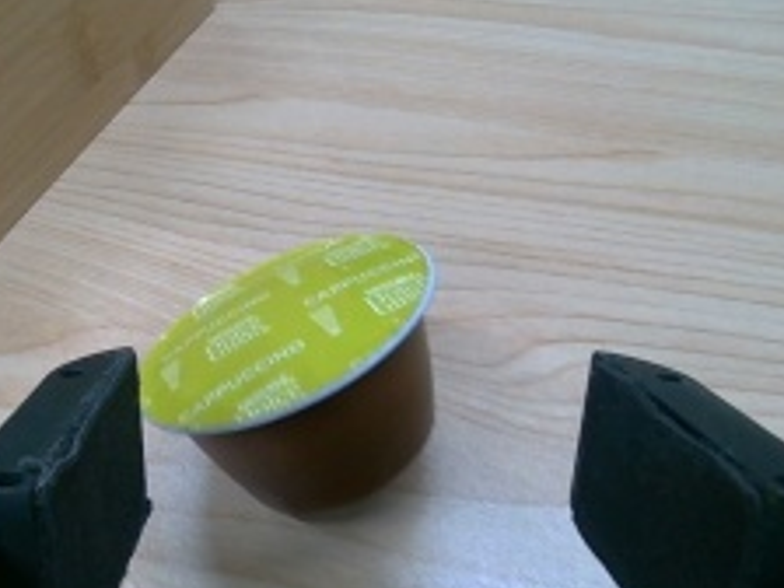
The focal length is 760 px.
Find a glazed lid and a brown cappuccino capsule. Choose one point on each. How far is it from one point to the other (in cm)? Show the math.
Glazed lid: pixel (309, 320), depth: about 11.7 cm
Brown cappuccino capsule: pixel (288, 369), depth: about 11.0 cm
Difference in the image plane: about 0.8 cm
Depth difference = 11.7 - 11.0 = 0.7 cm
Total distance = sqrt(difference in the image plane^2 + depth difference^2) = sqrt(0.8^2 + 0.7^2) = 1.1 cm
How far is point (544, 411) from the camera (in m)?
0.149
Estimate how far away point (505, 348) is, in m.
0.160
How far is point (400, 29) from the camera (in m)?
0.244
